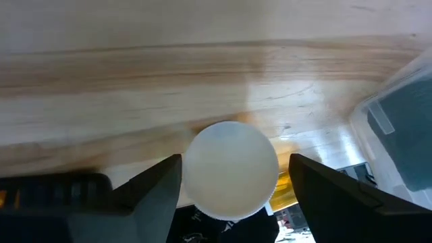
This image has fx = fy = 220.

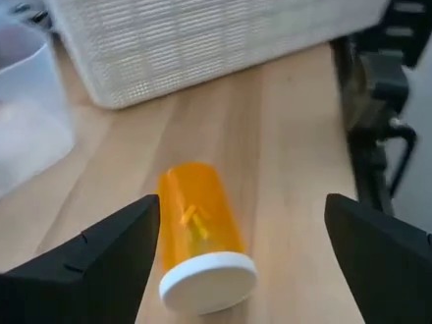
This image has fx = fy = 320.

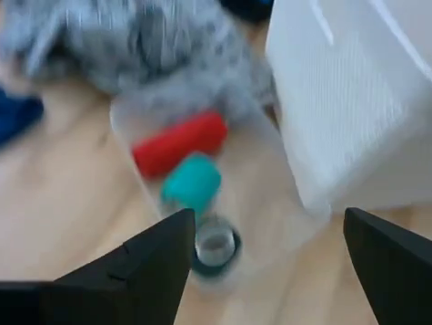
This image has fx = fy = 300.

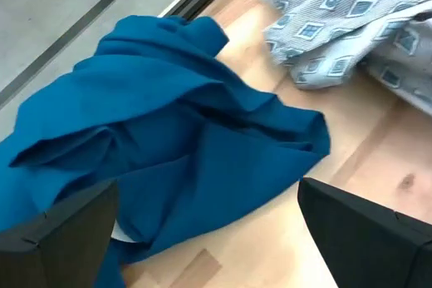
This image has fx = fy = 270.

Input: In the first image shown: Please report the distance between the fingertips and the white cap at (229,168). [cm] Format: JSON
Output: {"answer_cm": 0.8}
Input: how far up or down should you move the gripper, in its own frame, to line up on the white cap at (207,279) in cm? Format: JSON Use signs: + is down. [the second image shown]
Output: {"down_cm": 4.2}
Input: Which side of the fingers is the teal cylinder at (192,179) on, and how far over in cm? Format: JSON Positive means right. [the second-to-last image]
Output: {"right_cm": -6.3}
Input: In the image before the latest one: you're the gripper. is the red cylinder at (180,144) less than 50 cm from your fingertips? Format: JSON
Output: {"answer": true}
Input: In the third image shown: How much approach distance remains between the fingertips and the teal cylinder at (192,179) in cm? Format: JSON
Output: {"answer_cm": 17.0}
